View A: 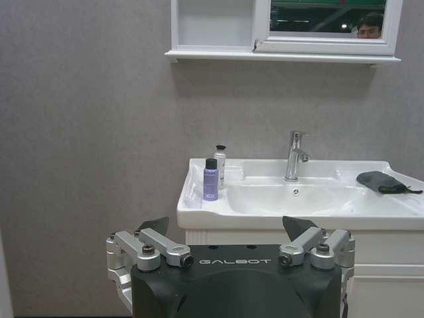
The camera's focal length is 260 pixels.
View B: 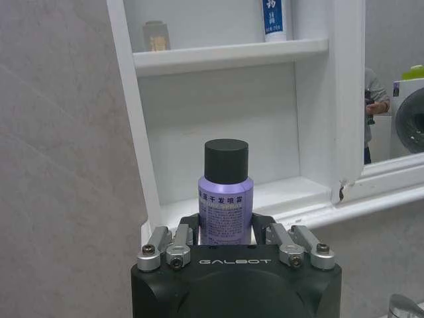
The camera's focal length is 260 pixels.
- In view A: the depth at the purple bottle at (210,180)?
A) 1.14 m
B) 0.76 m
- B
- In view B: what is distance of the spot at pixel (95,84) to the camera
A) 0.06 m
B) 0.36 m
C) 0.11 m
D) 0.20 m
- B
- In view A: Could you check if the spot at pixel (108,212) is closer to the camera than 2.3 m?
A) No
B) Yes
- B
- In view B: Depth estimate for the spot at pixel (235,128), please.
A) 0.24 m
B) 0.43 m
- B
